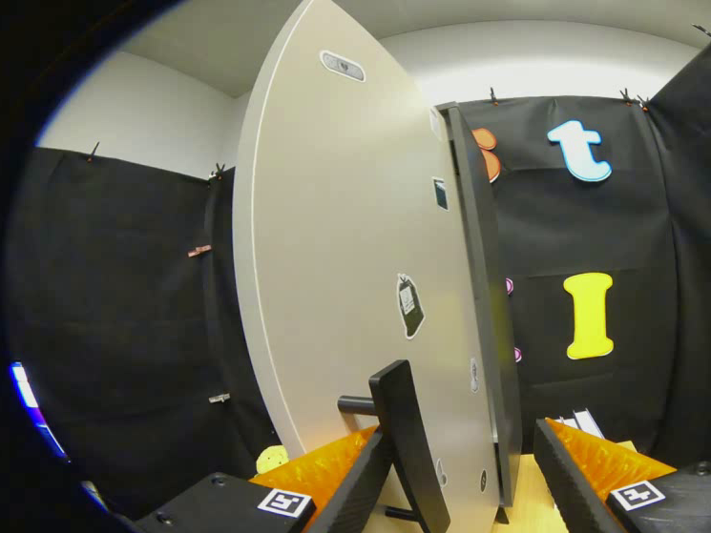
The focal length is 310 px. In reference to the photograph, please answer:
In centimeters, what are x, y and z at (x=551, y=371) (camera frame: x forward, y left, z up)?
(72.6, -55.0, -35.2)

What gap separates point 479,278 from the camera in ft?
1.288

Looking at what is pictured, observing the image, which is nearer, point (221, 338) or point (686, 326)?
point (686, 326)

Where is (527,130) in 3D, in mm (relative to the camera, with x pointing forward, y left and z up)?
(807, -500, 525)

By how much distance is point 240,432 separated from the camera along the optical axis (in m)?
1.151

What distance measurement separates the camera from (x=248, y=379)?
3.807 feet

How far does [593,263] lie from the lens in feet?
2.292

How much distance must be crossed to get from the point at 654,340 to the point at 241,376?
1.512 metres

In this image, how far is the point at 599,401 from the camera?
0.647 m

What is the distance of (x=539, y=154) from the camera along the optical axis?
0.785 m

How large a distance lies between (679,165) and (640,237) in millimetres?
332

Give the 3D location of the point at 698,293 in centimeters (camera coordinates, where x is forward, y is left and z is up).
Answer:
(48.0, -94.6, -6.0)

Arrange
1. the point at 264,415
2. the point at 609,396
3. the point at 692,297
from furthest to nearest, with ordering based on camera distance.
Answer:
the point at 264,415
the point at 609,396
the point at 692,297

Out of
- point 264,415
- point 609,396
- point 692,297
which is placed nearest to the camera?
point 692,297

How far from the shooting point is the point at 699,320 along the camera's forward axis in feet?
1.525

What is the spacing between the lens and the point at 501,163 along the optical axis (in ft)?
2.733

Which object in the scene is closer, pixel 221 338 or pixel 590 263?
pixel 590 263

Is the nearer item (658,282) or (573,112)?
(658,282)

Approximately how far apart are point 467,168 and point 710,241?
30.90 inches

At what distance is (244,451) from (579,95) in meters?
2.119

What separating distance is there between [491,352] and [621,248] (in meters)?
0.670

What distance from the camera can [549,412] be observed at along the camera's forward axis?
0.714 meters

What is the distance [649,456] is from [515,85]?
5.554 feet
